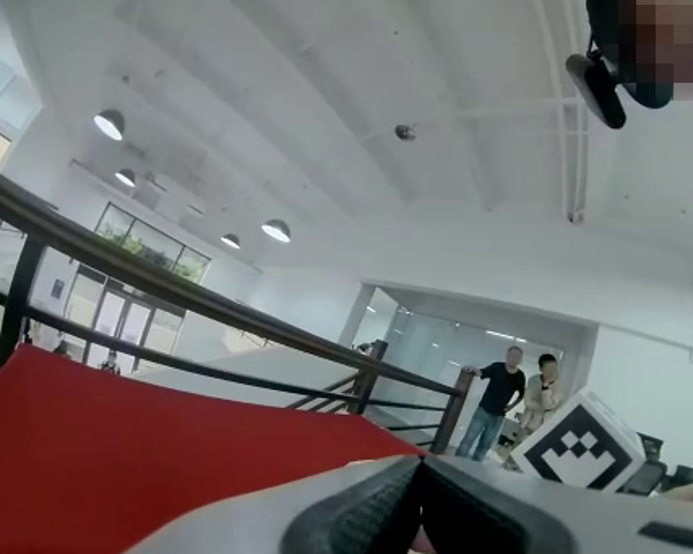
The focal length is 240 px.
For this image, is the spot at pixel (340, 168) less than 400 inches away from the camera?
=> yes
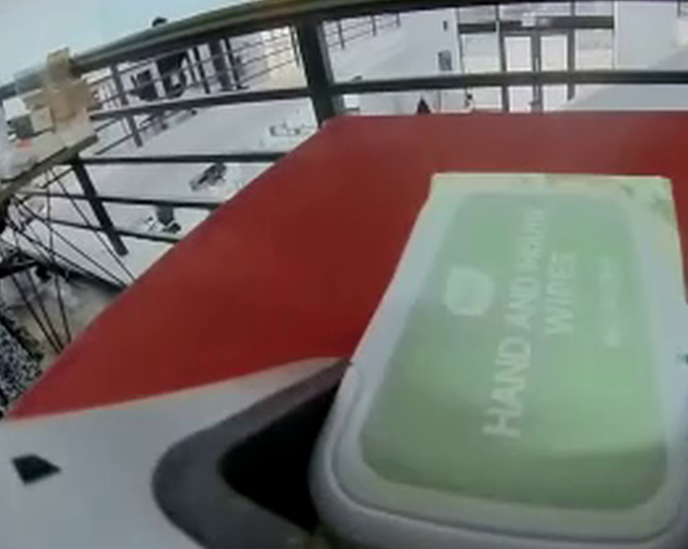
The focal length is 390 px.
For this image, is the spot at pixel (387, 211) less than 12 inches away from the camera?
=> no
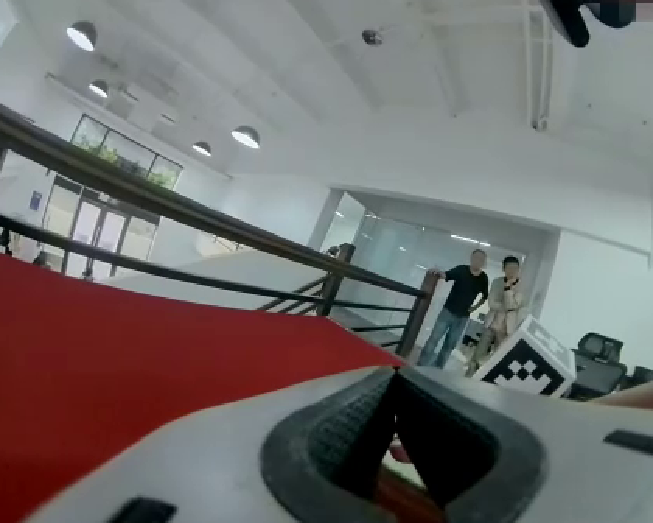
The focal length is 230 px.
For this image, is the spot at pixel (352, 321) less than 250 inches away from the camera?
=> yes
